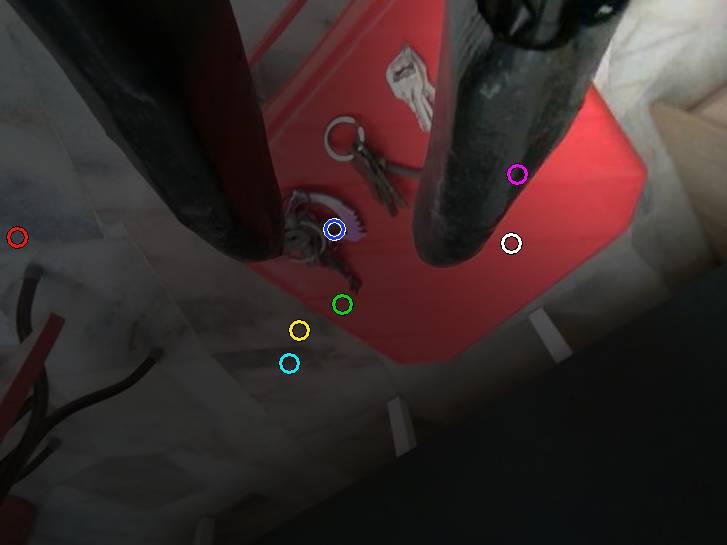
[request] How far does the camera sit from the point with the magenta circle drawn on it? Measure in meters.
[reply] 0.062 metres.
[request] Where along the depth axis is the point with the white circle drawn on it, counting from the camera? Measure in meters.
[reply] 0.362 metres.
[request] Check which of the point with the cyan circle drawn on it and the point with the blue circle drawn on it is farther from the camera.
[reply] The point with the cyan circle drawn on it.
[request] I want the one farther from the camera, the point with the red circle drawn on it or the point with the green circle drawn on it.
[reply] The point with the red circle drawn on it.
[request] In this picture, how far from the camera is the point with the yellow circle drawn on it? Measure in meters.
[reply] 0.955 metres.
